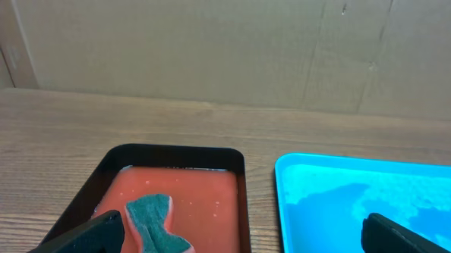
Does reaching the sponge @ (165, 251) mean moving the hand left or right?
left
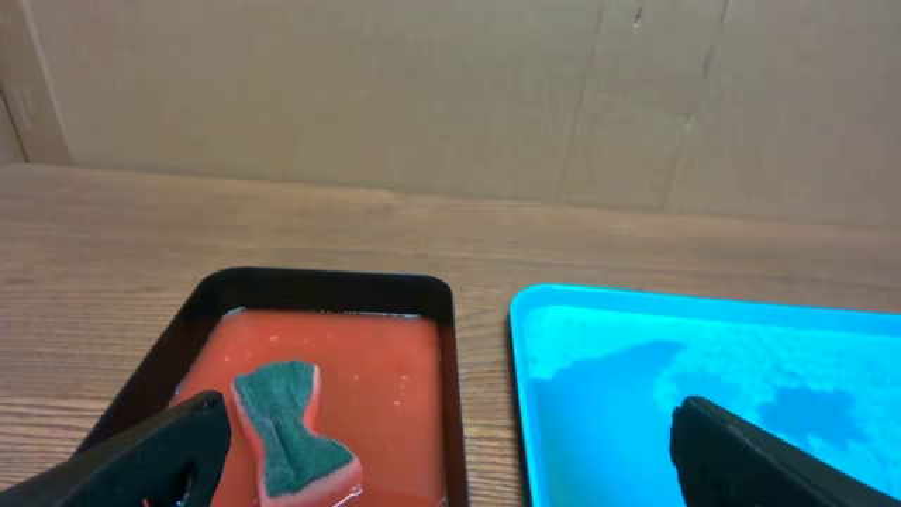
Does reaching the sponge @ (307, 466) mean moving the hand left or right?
left
